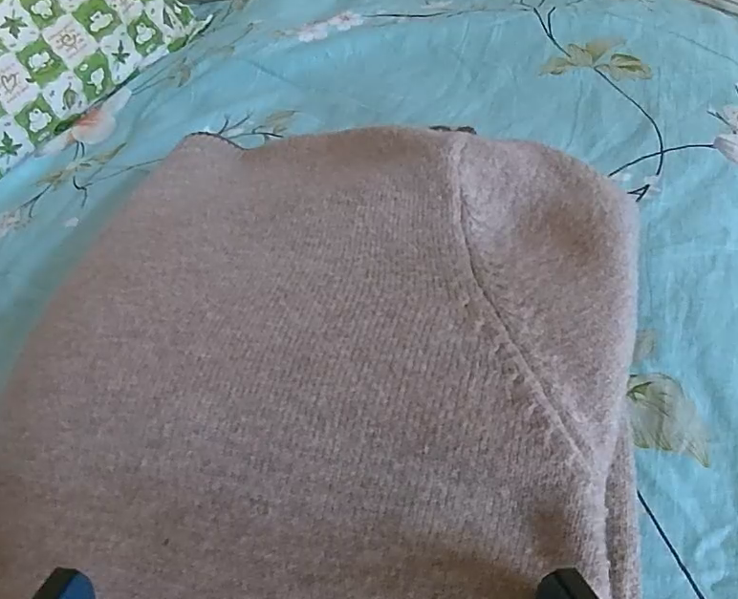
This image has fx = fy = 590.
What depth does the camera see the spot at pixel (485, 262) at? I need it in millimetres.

185 mm.

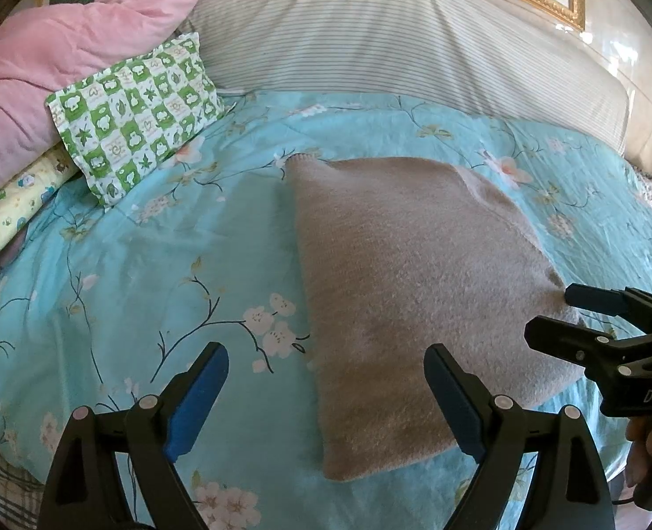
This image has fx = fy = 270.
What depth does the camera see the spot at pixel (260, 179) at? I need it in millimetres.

323 mm.

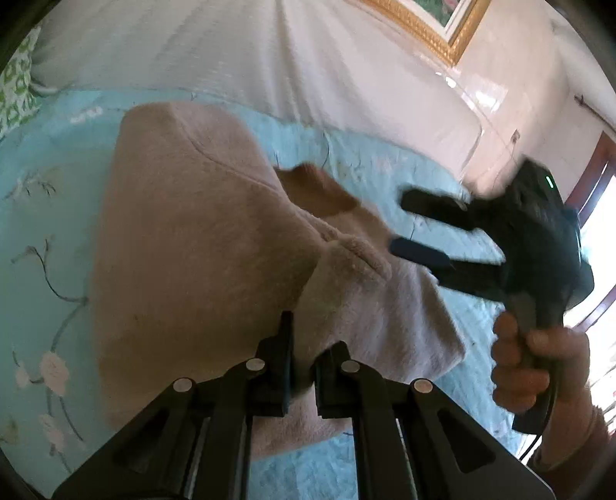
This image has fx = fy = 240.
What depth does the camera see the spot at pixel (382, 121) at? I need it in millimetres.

482 mm.

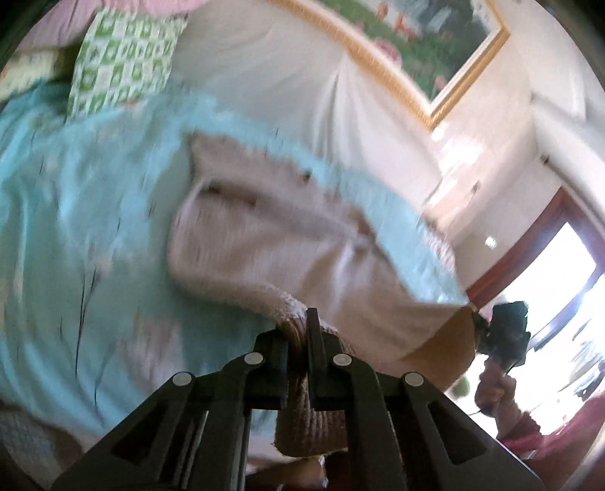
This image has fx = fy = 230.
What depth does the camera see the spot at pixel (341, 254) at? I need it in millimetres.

415 mm.

